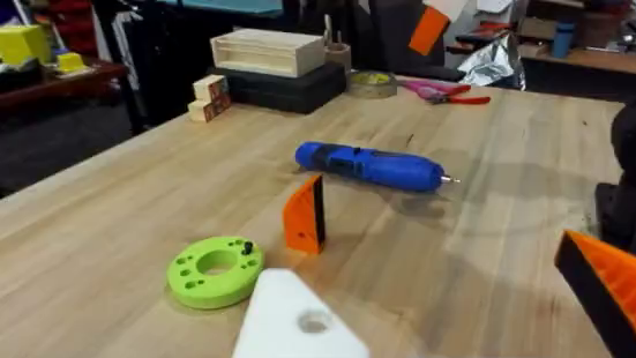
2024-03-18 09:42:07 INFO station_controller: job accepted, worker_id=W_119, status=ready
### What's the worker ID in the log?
W_119

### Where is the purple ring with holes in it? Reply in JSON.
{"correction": "the ring with holes is green, not purple", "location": "on the wooden table, toward the front left"}

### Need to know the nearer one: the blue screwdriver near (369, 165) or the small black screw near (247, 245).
The small black screw

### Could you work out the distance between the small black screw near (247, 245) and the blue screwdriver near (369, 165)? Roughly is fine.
Approx. 0.20 m

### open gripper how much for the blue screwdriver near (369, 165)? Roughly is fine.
Approx. 0.05 m

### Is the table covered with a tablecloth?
No, the wooden tabletop is bare.

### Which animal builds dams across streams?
Beavers build dams across streams using branches and mud.

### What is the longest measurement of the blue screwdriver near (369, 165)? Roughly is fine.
Approx. 0.22 m

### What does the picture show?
A wooden workbench holds a blue electric screwdriver, a green ring with holes, an orange and black piece, and other items toward the back.

